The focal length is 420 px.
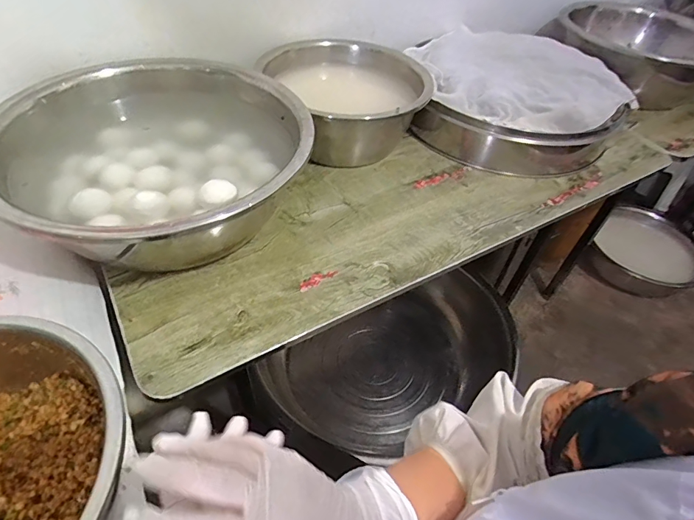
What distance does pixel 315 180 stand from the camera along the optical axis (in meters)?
0.80

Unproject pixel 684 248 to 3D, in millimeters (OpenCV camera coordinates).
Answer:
(1527, -52, 1880)

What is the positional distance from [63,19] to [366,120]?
54.1 centimetres

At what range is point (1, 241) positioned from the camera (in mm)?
614

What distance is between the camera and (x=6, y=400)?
42.8 centimetres

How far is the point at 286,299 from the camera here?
2.021ft

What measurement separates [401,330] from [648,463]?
118.2cm

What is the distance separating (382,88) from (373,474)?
32.97 inches

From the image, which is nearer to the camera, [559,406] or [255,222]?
[559,406]

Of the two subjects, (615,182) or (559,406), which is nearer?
(559,406)

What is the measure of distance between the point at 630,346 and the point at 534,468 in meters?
1.55

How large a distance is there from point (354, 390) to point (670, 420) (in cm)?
109.2

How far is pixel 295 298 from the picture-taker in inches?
24.34

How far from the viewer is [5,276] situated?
57.1 cm

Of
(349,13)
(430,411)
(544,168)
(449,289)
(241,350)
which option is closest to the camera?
(430,411)

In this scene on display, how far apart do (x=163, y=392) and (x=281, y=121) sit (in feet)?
1.56

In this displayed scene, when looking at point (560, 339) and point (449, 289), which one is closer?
point (449, 289)

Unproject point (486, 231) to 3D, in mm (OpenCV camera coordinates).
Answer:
(255, -52, 759)

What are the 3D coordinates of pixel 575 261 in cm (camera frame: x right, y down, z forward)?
(93.4, 0.8, 169.8)

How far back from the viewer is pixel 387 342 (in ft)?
4.50

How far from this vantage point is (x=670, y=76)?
1.16 m

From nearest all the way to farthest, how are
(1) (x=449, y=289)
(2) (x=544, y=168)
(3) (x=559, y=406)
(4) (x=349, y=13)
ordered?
(3) (x=559, y=406), (2) (x=544, y=168), (4) (x=349, y=13), (1) (x=449, y=289)

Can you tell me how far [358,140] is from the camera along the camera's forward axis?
0.79 m
